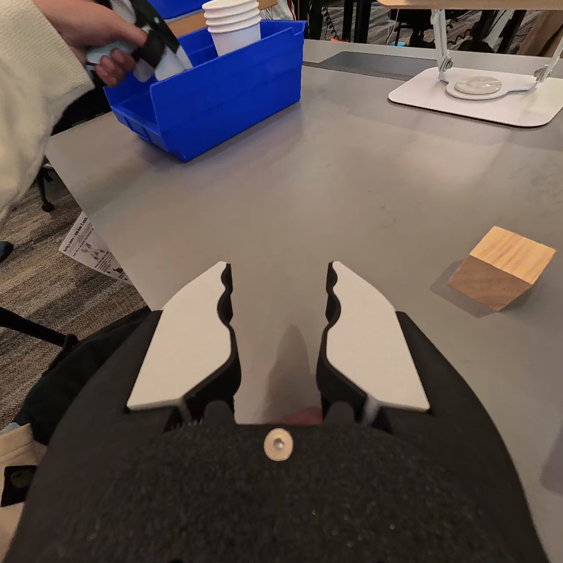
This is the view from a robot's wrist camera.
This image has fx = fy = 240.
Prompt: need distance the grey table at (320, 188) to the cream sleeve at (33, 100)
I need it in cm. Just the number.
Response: 34.3

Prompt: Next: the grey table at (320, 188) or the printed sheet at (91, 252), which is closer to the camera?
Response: grey table

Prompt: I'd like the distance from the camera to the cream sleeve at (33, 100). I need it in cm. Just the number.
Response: 26.8

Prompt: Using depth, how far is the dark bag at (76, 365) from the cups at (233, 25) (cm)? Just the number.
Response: 57.0

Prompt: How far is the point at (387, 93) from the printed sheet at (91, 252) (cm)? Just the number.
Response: 83.0

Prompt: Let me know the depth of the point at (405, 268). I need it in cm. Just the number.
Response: 21.3

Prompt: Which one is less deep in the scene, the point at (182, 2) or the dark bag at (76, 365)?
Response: dark bag at (76, 365)

